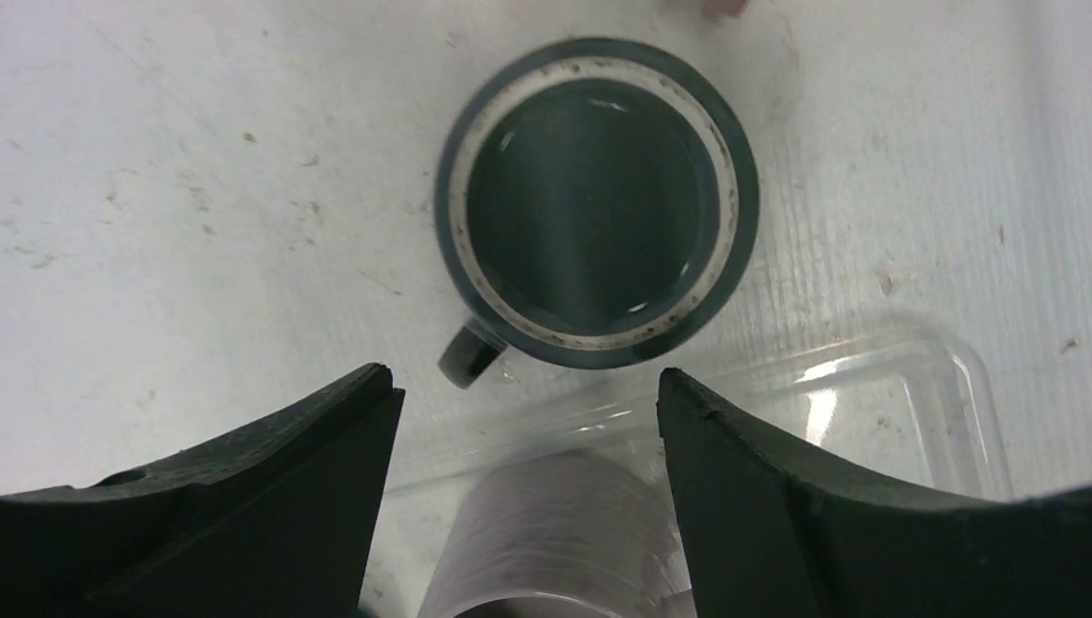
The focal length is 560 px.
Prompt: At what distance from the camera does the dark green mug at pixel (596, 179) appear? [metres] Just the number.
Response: 0.136

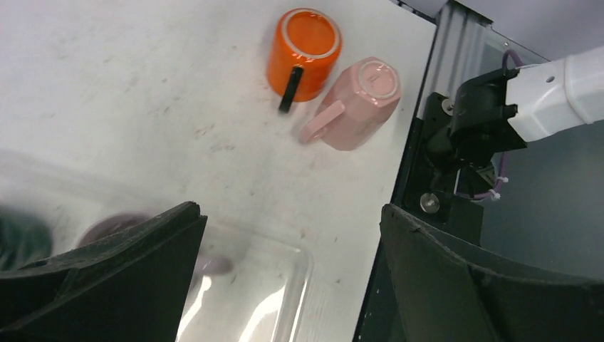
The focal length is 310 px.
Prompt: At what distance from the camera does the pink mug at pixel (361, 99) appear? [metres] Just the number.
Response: 0.329

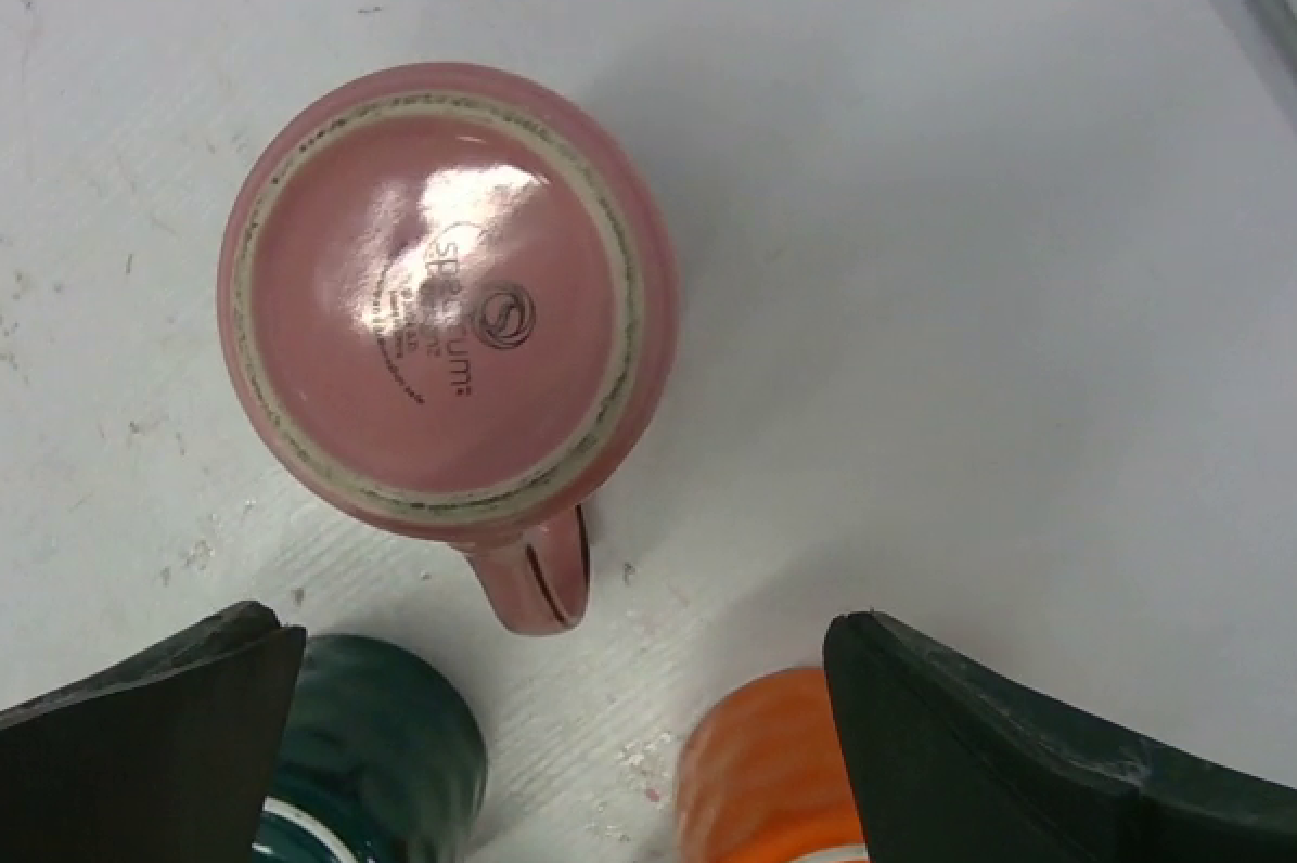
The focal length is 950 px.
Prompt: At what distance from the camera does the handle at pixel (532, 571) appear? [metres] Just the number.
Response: 0.227

